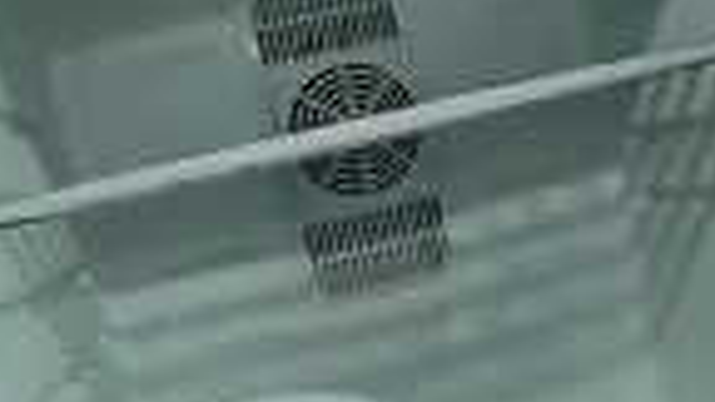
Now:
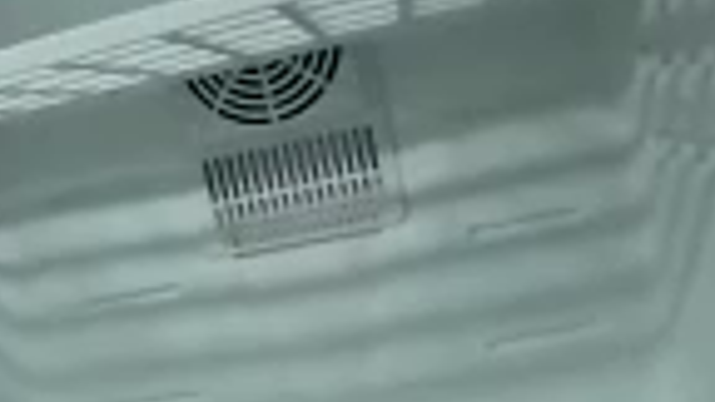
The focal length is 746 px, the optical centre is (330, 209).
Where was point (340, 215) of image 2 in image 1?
[413, 266]
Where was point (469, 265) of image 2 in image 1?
[510, 298]
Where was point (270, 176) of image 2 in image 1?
[359, 237]
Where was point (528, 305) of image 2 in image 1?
[553, 325]
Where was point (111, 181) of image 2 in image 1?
[226, 246]
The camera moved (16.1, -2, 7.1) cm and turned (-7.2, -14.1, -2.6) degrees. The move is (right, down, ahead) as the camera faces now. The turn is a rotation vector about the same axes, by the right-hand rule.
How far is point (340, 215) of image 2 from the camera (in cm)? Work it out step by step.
In image 1: (413, 266)
Lens distortion: small
Without the rotation = (413, 266) rotated by (7.2, 14.1, 2.6) degrees = (607, 181)
Parallax in x = 607 - 340 = 267 px
Pixels from centre = 607 - 330 = 277 px
Depth = (focal length * move right - pixels from centre * move ahead) / parallax = (746 * 16.1 - 277 * 7.1) / 267 = (12010.6 - 1966.7) / 267 = 10043.9 / 267 = 37.6 cm
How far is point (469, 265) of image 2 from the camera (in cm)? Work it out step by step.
In image 1: (510, 298)
Lens distortion: small
Without the rotation = (510, 298) rotated by (7.2, 14.1, 2.6) degrees = (716, 221)
Parallax in x = 716 - 469 = 247 px
Pixels from centre = 716 - 330 = 386 px
Depth = (focal length * move right - pixels from centre * move ahead) / parallax = (746 * 16.1 - 386 * 7.1) / 247 = (12010.6 - 2740.6) / 247 = 9270 / 247 = 37.5 cm
